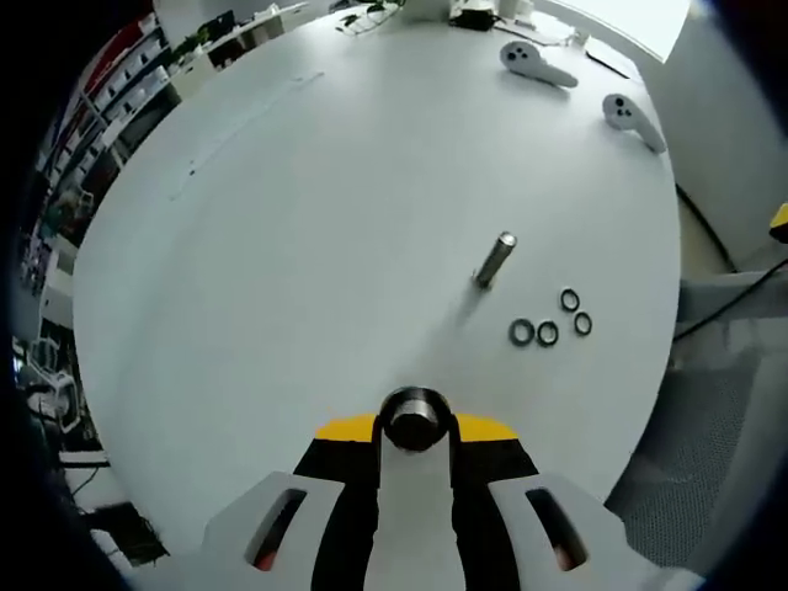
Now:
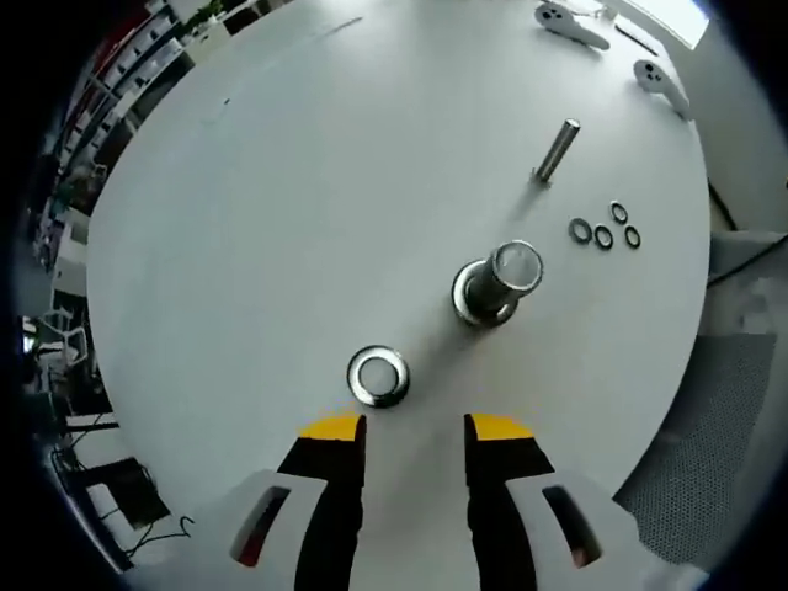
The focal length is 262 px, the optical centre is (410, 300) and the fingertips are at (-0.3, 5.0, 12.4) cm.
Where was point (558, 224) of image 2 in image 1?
[497, 330]
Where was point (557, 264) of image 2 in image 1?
[494, 373]
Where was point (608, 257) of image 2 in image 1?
[553, 353]
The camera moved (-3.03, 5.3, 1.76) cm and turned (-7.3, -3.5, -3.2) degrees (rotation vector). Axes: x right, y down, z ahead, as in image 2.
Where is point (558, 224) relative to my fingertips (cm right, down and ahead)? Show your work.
In image 1: (497, 330)
Lens distortion: too large to triangulate
Estimated depth ~ 15.0 cm
Right of the camera ~ 9.9 cm
Down from the camera ~ -5.1 cm
Offset = (right, down, depth) - fingertips = (9.9, -5.1, 15.0) - (-0.3, 5.0, 12.4) = (10.2, -10.1, 2.6) cm
Between the fingers? no
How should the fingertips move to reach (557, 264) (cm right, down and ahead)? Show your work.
In image 1: (494, 373)
Lens distortion: too large to triangulate
Estimated depth ~ 14.6 cm
Right of the camera ~ 9.3 cm
Down from the camera ~ -2.3 cm
Offset = (right, down, depth) - fingertips = (9.3, -2.3, 14.6) - (-0.3, 5.0, 12.4) = (9.6, -7.3, 2.2) cm
Between the fingers? no
